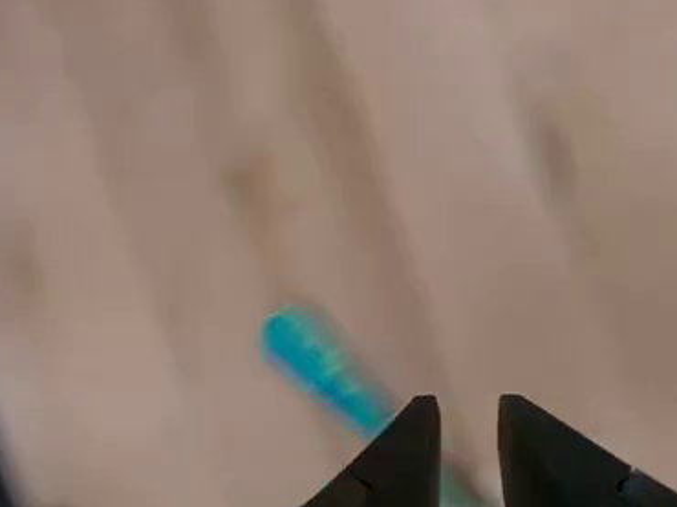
### Determine the left-right offset of the iridescent spoon near (319,370) from the fingertips. Measure in cm. Answer in a sentence.
The lateral offset of the iridescent spoon near (319,370) from the gripper fingertips is 4.1 centimetres to the left.

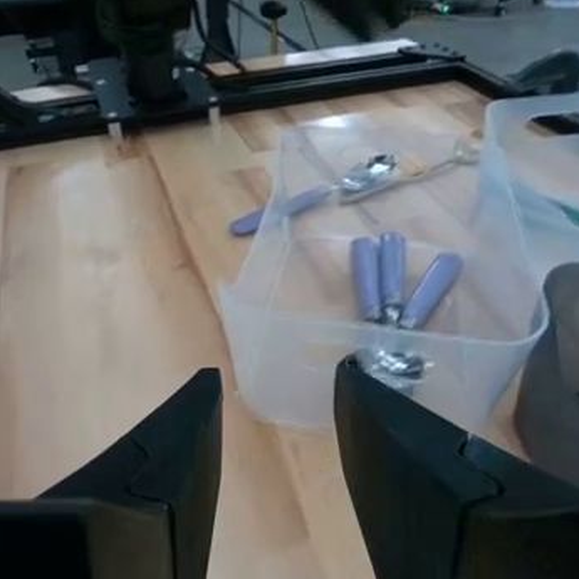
### Determine the left-right offset of the loose lavender-handled spoon near (314,193) from the fingertips. Measure in cm. Answer in a sentence.
The lateral offset of the loose lavender-handled spoon near (314,193) from the gripper fingertips is 5.6 centimetres to the right.

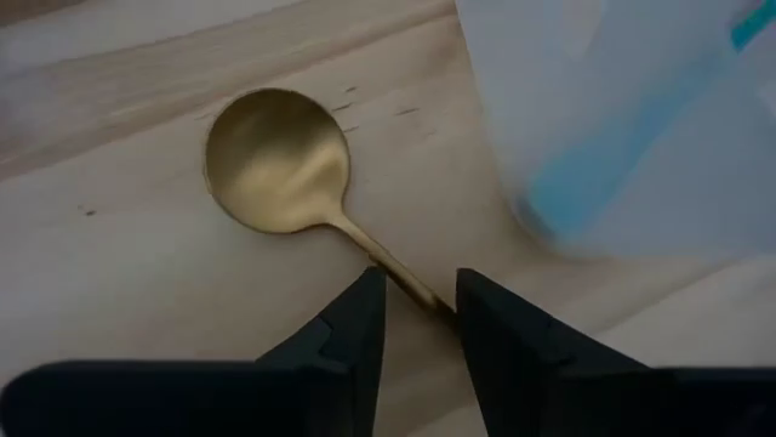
### Determine the left-right offset of the gold spoon near (278,158) from the fingertips. Measure in cm. Answer in a sentence.
The lateral offset of the gold spoon near (278,158) from the gripper fingertips is 4.0 centimetres to the left.

